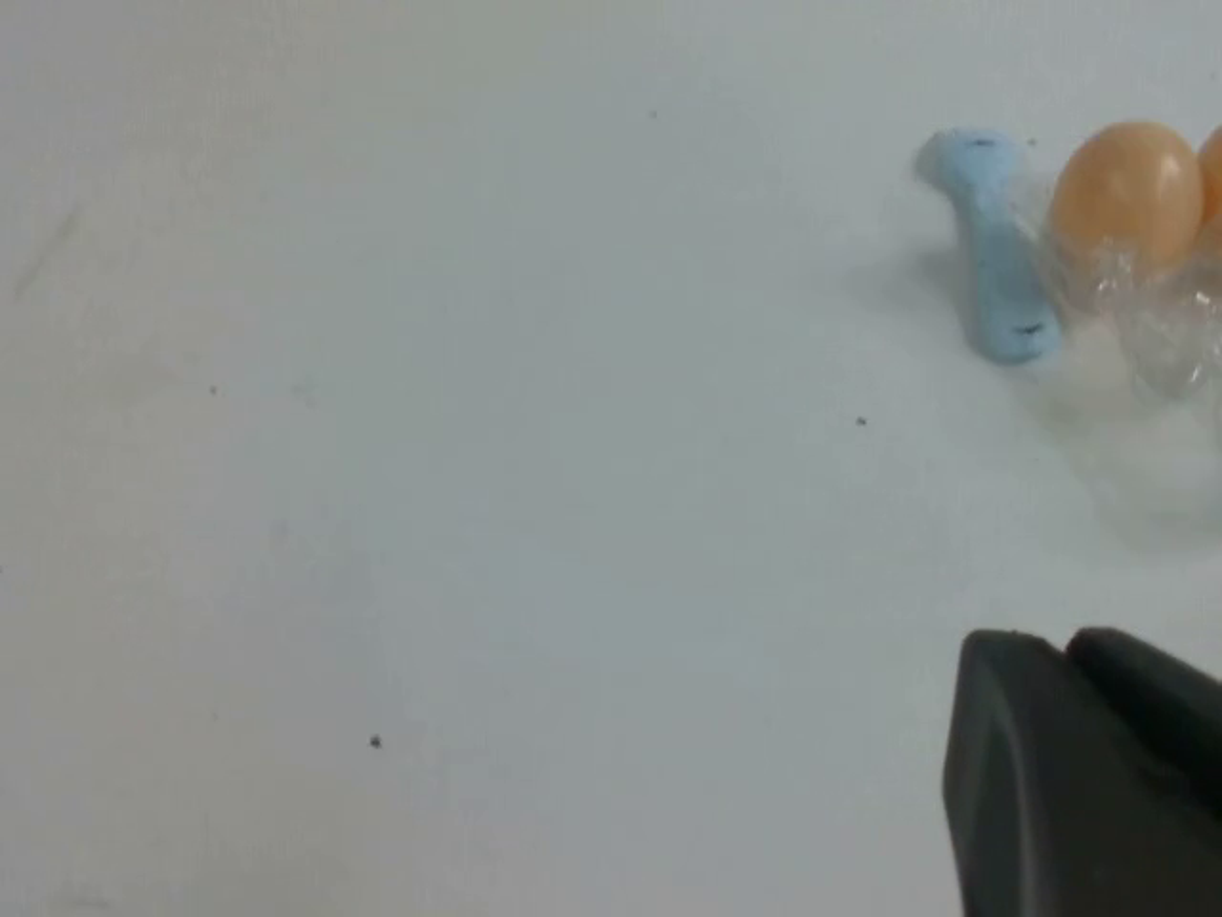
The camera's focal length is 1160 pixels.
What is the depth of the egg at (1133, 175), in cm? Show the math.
Actual size ~ 3.7 cm
Endpoints: (1119, 248), (1144, 122)
Size in the image = sqrt((1144 - 1119)**2 + (248 - 122)**2) = 128 px
Distance from the camera = focal length * actual size / size in the image = 1160 * 3.7 / 128 = 33.5 cm
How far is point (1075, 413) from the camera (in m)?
0.34
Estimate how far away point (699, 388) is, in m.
0.36
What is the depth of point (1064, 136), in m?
0.46
